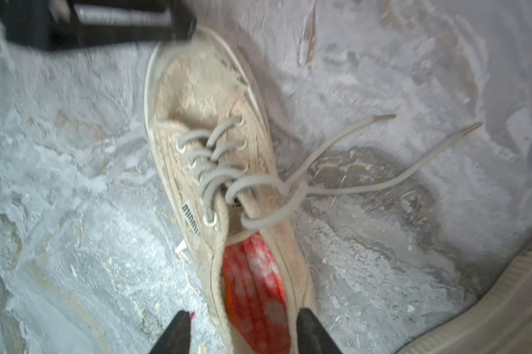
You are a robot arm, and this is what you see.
Input: How far is the beige laced shoe near (516,351) in front of your fingers, counting only the gripper's forward direction?
Output: 0.027 m
Input: Right or left: which way to slide the gripper toward the beige laced shoe near (516,351)?
Output: Right
